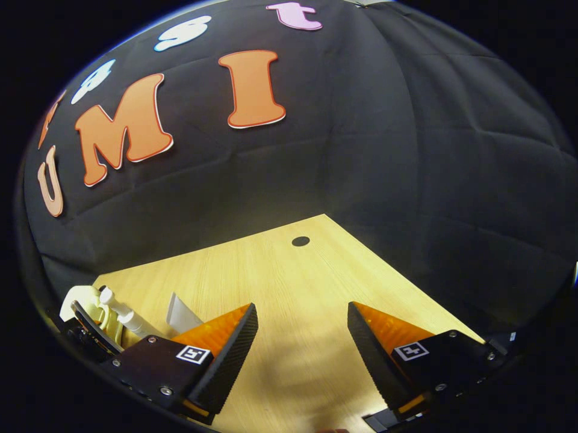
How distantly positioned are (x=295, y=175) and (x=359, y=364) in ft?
1.872

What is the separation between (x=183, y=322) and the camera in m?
0.175

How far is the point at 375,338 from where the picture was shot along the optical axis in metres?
0.081

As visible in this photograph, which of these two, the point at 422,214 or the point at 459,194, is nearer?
the point at 459,194

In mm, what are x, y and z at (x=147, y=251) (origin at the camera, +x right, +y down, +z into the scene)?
(-509, 137, 550)

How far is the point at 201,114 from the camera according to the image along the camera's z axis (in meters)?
0.414

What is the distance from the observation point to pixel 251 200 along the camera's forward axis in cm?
59.3

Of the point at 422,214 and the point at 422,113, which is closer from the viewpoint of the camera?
the point at 422,113

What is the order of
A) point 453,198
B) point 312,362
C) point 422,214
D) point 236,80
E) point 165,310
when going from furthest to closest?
point 422,214 → point 453,198 → point 236,80 → point 165,310 → point 312,362

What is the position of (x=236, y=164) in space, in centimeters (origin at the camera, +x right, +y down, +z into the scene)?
(-14.9, -16.8, 52.1)

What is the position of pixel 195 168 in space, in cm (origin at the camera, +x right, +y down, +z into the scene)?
(-26.1, -15.3, 48.6)

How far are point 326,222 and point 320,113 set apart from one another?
40.6 centimetres

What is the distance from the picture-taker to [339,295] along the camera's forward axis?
330 mm

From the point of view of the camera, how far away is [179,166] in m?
0.465

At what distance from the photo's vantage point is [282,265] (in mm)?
462

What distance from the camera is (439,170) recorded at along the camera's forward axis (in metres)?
0.451

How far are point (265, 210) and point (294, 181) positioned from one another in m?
0.141

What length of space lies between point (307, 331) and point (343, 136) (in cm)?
61.9

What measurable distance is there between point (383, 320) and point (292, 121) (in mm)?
569

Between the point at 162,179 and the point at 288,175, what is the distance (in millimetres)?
384

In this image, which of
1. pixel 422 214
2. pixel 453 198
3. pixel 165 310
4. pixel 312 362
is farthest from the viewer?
pixel 422 214

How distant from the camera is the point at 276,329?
28.1 cm

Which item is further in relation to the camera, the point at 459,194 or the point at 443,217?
the point at 443,217
